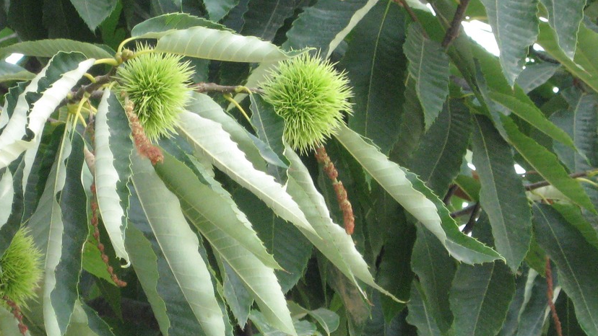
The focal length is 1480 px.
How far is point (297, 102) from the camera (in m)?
0.762
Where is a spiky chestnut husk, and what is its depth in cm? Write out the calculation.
Pixel: (308, 99)
Edges: (297, 56), (319, 145)
Span in pixels = sqrt((319 - 297)**2 + (145 - 56)**2) = 92 px
Real span ~ 4.7 cm
Depth = focal length * real span / span in pixels = 1480 * 4.7 / 92 = 75.6 cm
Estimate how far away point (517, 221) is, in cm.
93.7
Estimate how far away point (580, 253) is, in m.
0.980
